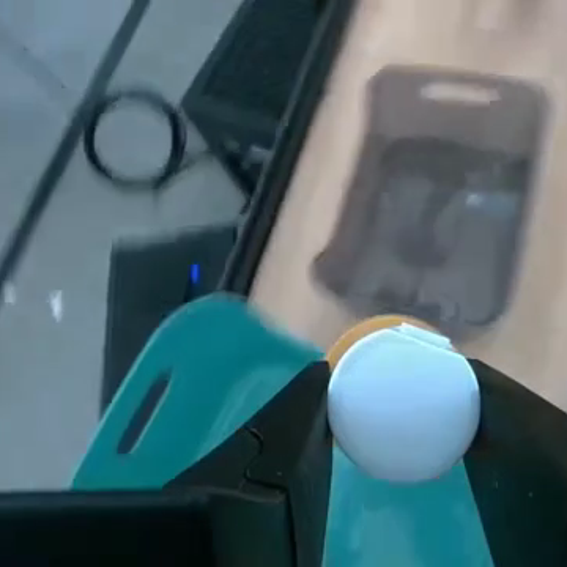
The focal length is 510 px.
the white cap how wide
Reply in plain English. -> Approximately 1.0 inches.
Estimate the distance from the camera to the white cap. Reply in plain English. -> That's 3.4 inches.
